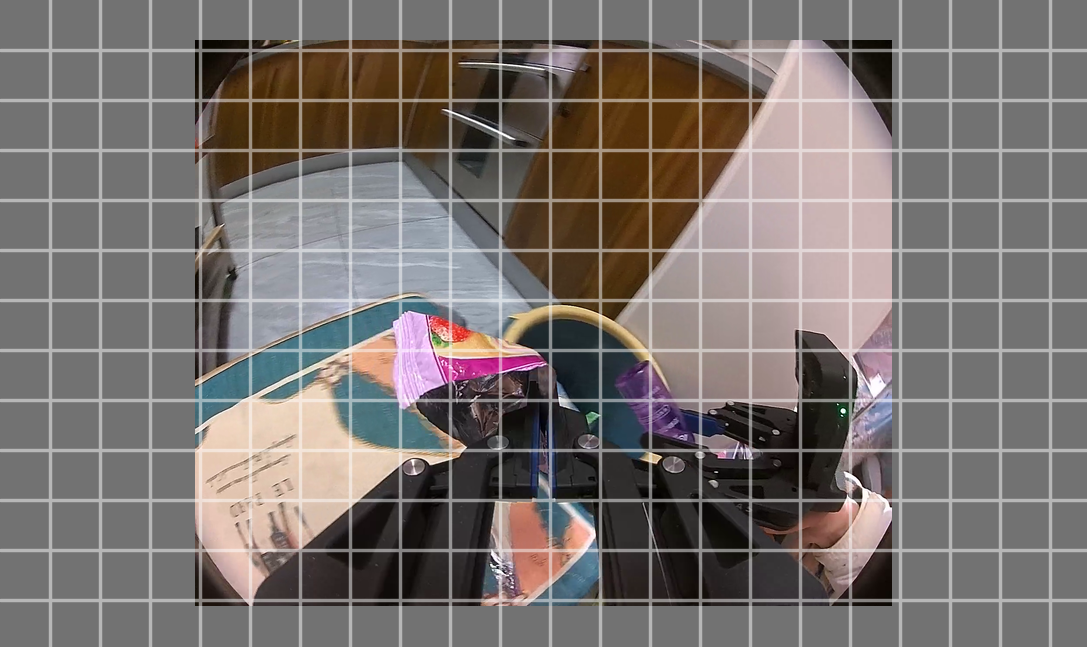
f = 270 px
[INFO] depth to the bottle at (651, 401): 18 centimeters
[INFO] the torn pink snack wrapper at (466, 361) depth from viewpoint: 9 centimeters
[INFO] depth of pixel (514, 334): 33 centimeters
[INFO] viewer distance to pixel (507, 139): 56 centimeters
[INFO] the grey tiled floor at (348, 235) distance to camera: 69 centimeters
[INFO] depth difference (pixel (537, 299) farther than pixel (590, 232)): 19 centimeters
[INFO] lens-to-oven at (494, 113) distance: 62 centimeters
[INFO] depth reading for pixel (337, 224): 69 centimeters
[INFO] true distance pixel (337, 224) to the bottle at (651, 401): 103 centimeters
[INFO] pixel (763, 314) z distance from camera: 27 centimeters
